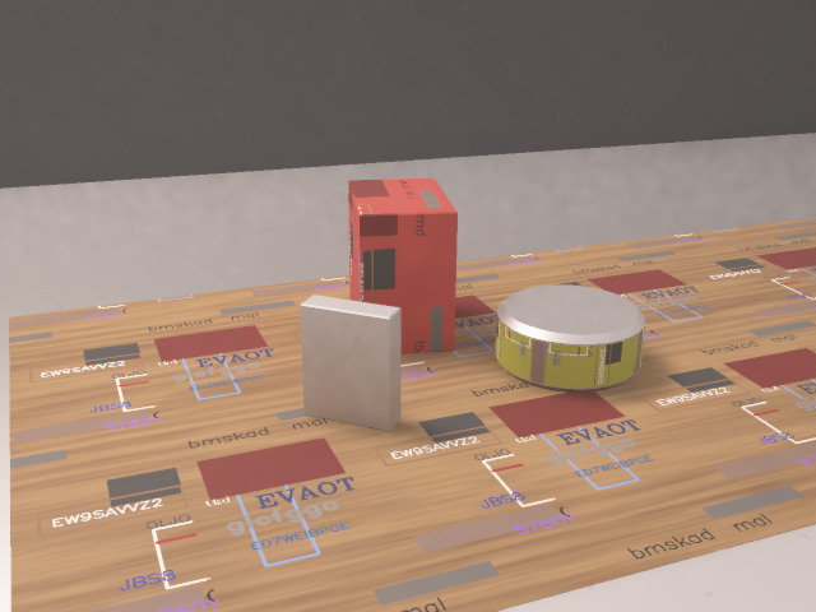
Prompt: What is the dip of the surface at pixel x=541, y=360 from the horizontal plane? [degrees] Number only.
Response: 90

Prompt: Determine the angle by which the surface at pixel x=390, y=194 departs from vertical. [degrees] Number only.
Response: 90

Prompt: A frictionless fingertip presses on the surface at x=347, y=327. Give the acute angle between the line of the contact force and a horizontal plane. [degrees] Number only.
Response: 0

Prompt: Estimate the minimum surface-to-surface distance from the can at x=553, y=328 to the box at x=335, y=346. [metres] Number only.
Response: 0.078

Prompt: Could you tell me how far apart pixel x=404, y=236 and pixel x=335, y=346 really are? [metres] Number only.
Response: 0.096

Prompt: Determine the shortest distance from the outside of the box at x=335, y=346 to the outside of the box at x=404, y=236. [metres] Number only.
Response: 0.064

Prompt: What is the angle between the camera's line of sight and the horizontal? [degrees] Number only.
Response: 22

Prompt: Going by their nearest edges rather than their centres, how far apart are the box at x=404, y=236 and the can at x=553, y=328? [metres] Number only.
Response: 0.025

